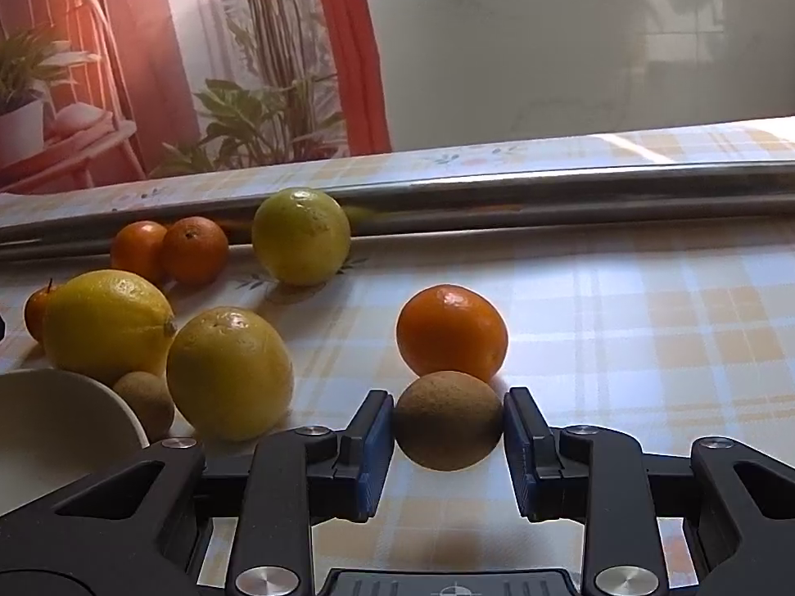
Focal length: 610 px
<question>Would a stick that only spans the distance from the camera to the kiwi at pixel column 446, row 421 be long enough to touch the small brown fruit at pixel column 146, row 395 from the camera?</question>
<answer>no</answer>
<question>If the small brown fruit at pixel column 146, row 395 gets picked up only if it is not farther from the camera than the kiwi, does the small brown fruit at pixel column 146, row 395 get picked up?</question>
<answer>no</answer>
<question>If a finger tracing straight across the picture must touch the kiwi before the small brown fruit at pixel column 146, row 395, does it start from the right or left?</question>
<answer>right</answer>
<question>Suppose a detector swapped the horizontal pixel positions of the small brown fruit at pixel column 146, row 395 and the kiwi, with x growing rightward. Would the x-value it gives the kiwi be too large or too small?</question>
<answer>too small</answer>
